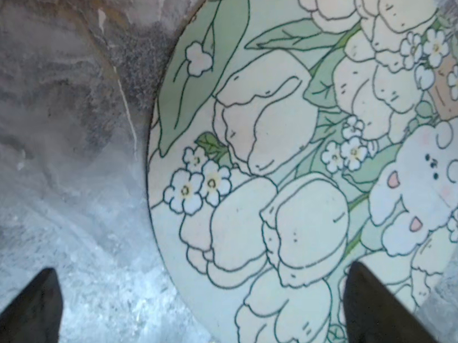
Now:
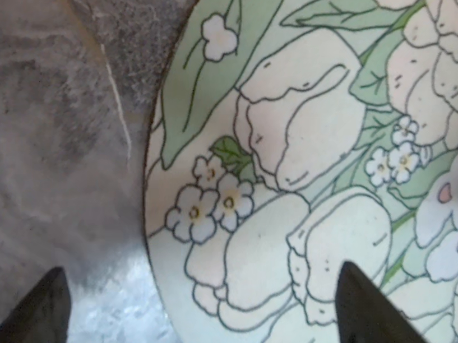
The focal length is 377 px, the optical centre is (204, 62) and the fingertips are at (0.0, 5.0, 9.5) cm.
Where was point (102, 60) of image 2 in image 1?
[115, 77]
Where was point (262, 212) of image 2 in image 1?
[238, 191]
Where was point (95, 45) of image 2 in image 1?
[110, 67]
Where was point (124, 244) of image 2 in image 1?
[133, 214]
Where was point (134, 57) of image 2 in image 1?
[137, 75]
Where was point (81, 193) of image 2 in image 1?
[101, 175]
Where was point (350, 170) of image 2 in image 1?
[308, 159]
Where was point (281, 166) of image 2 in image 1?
[251, 156]
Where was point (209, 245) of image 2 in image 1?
[198, 216]
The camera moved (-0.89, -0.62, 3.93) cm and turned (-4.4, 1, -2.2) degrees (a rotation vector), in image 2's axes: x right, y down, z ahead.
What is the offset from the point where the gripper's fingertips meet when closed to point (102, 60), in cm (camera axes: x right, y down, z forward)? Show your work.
Same point in image 1: (115, 77)
Lens distortion: small
With the camera's turn undone = (115, 77) rotated by (4.4, -1, 2.2) degrees = (108, 44)
Parallax in y = 44 - 60 = -16 px
Pixels from centre = 44 - 62 = -18 px
Depth = (focal length · move down - pixels from centre · move ahead) / parallax = (377 · (-0.62) - (-18) · 3.93) / (-16) = (-233.74 - (-70.74)) / (-16) = -163 / (-16) = 10.2 cm
Right of the camera = (x - centre x) · depth / focal length = (102 - 204) · 10.2 / 377 = -2.8 cm
Down from the camera = (y - centre y) · depth / focal length = (60 - 62) · 10.2 / 377 = -0.1 cm
From the fingertips = (right, down, depth) - fingertips = (-2.8, -0.1, 10.2) - (0.0, 5.0, 9.5) = (-2.8, -5.1, 0.7) cm
If I closed now, would that point be between the fingertips? no
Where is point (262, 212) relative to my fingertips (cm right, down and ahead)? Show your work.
Same point in image 1: (238, 191)
Lens distortion: small
With the camera's turn undone = (238, 191) rotated by (4.4, -1, 2.2) degrees = (226, 160)
Parallax in y = 160 - 212 = -52 px
Pixels from centre = 160 - 62 = 98 px
Depth = (focal length · move down - pixels from centre · move ahead) / parallax = (377 · (-0.62) - 98 · 3.93) / (-52) = (-233.74 - 385.14) / (-52) = -618.88 / (-52) = 11.9 cm
Right of the camera ≈ 1.8 cm
Down from the camera ≈ 4.4 cm
From the fingertips = (right, down, depth) - fingertips = (1.8, 4.4, 11.9) - (0.0, 5.0, 9.5) = (1.8, -0.6, 2.4) cm
If I closed now, would that point be between the fingertips? no
